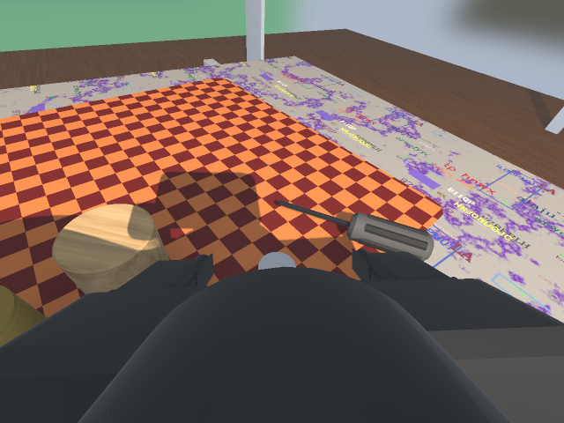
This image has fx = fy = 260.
Could you estimate how far the spot at pixel 213,241 is from the camera (inches)?
7.2

Please give distance of the coin at 276,261 from the spot at pixel 248,157. Report lengths in inches.
5.0

Does the spot at pixel 96,157 lie beyond 8 inches of the camera? Reply YES or NO.
YES.

Going by depth from the camera, is the coin at 276,261 the nearer one relative to the cylinder at 107,247? Reply YES or NO.
NO.

The spot at pixel 399,250 or the spot at pixel 152,111, farther from camera?
spot at pixel 152,111

What's the depth of the spot at pixel 144,176 in this frame (inches)?
9.0

Could you work out the distance between the screwdriver at 380,233 and the cylinder at 107,247 (inches)?
6.2

